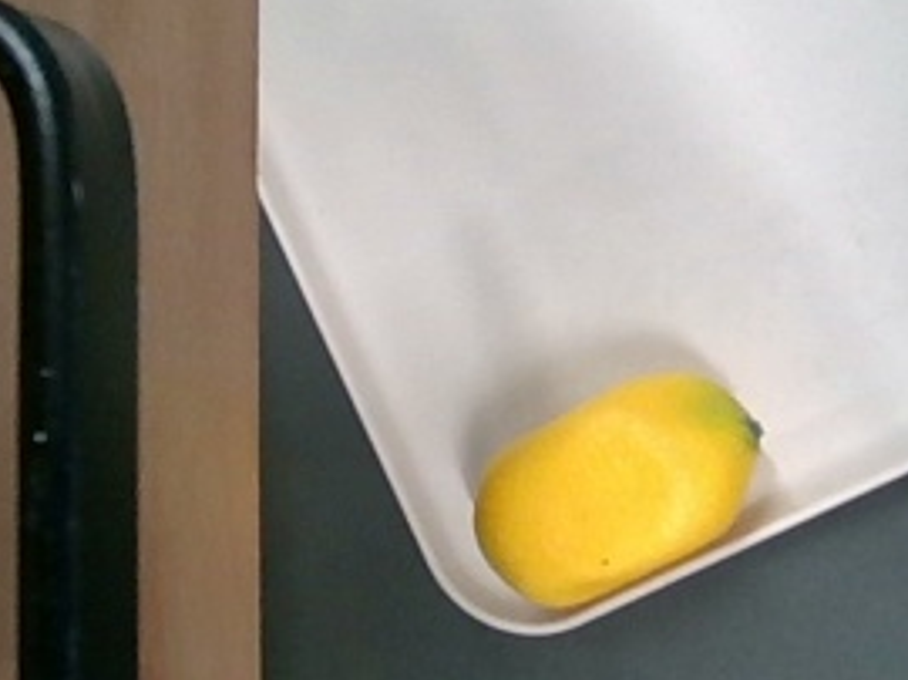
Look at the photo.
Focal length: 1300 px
- Estimate the physical length of the small yellow fruit at (630,483) from the picture. Give it in millimeters.
= 81
- What width must the gripper clear to close on the small yellow fruit at (630,483), in millimeters?
= 48
